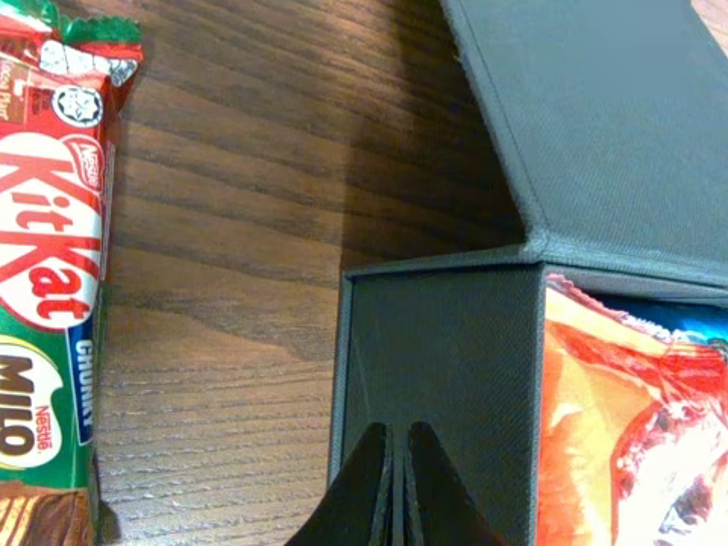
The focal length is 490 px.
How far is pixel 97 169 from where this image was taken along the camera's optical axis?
0.373 ft

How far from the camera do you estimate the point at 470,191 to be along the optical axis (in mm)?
188

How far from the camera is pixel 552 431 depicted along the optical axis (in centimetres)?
10.1

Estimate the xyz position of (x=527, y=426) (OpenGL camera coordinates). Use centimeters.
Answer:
(3.2, -3.0, -9.5)

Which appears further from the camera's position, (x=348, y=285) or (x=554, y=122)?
(x=348, y=285)

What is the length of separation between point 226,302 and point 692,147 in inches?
5.98

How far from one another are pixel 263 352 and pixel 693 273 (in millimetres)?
118

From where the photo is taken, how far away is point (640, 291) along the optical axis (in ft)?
0.438

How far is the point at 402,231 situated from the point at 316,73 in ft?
0.193

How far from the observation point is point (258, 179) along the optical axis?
150 mm

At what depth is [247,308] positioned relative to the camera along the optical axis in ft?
0.483

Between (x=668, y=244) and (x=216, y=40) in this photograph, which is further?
(x=216, y=40)

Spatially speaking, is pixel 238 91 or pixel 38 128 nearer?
pixel 38 128

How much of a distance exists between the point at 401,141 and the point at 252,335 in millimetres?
84

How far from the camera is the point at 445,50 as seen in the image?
18.4 cm

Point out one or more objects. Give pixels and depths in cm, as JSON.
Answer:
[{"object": "KitKat", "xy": [37, 260], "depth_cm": 10.6}]

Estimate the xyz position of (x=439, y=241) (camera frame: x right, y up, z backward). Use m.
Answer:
(0.028, 0.011, -0.180)

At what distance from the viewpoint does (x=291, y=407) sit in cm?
15.3
